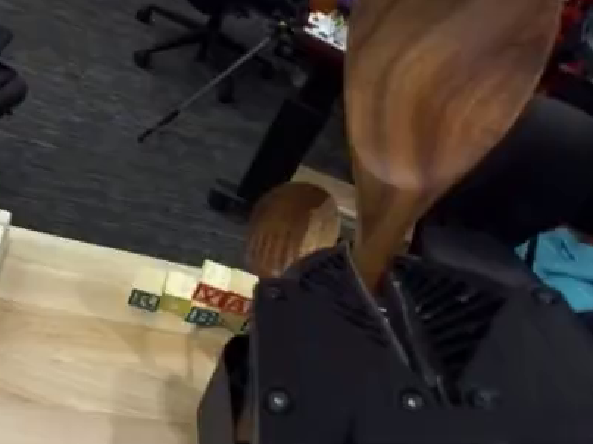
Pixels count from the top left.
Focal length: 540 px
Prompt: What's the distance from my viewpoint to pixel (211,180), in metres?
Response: 2.017 metres

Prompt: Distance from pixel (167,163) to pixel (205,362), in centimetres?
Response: 154.7 centimetres

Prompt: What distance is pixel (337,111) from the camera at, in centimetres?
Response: 280.8 centimetres

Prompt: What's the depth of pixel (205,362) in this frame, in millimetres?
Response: 522 millimetres

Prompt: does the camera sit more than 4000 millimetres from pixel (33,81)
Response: no

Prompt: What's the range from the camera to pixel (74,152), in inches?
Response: 71.4 inches

